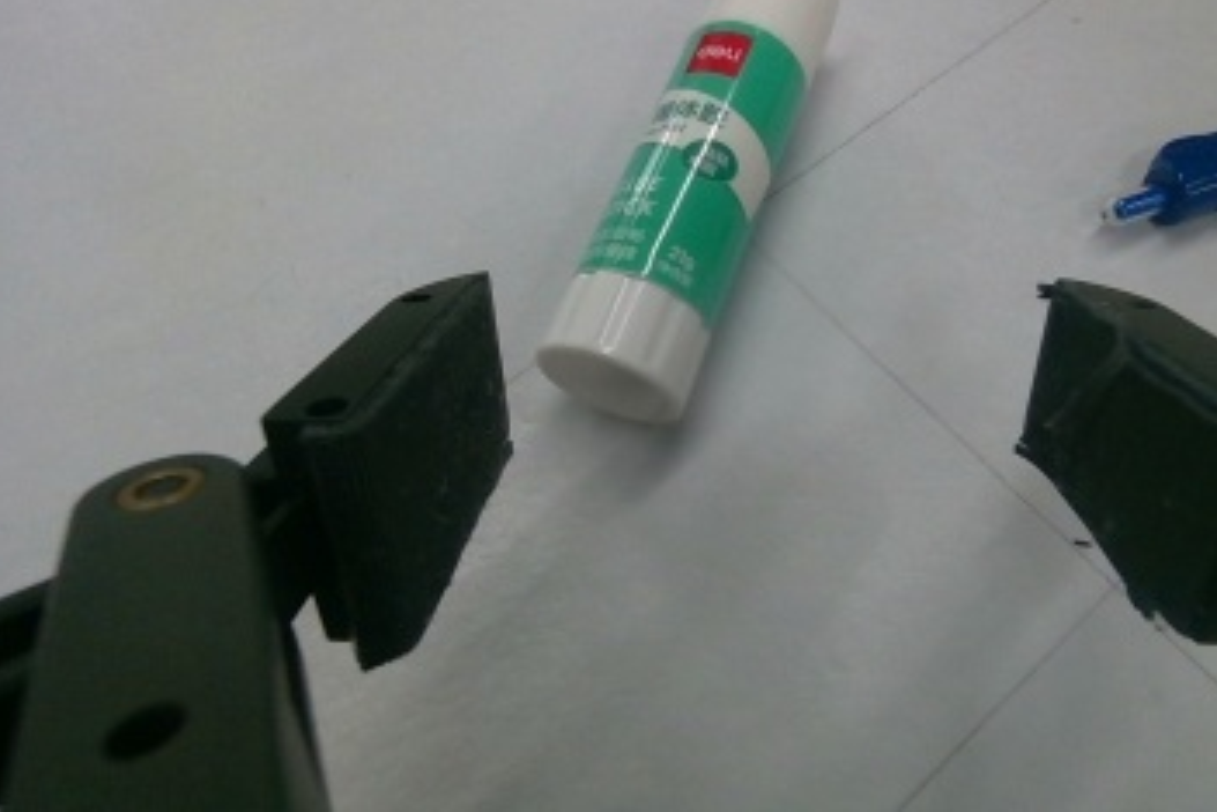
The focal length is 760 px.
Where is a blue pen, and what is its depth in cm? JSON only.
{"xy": [1215, 171], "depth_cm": 13.7}
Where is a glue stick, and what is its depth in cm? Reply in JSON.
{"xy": [622, 352], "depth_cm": 11.2}
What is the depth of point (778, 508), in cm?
12.5
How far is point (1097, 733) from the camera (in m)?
0.109
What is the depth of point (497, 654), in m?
0.116
